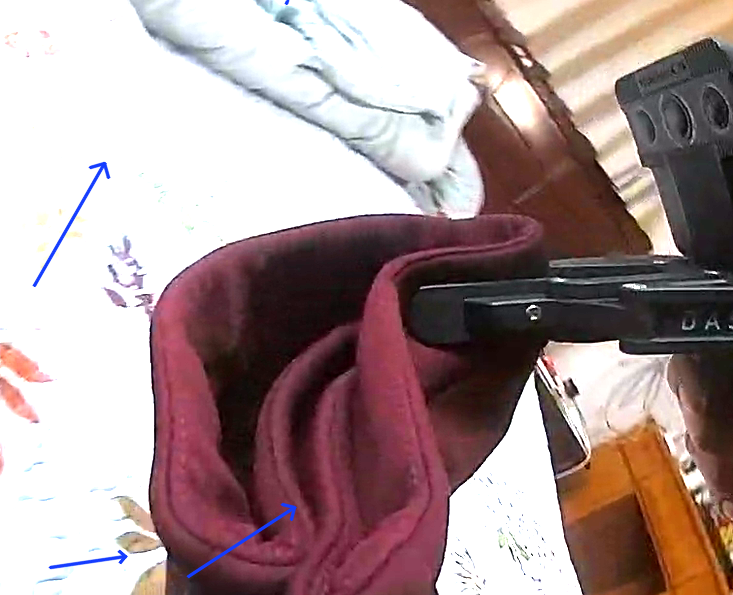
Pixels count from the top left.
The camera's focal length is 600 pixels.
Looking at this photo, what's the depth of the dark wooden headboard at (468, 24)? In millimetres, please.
1886
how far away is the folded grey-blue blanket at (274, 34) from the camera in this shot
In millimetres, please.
960
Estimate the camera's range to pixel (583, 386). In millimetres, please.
2397
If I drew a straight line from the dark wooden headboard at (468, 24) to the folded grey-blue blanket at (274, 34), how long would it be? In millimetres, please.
1161
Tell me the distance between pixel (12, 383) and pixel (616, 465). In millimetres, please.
2528
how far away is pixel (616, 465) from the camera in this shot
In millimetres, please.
2354
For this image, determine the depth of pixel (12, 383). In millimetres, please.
270
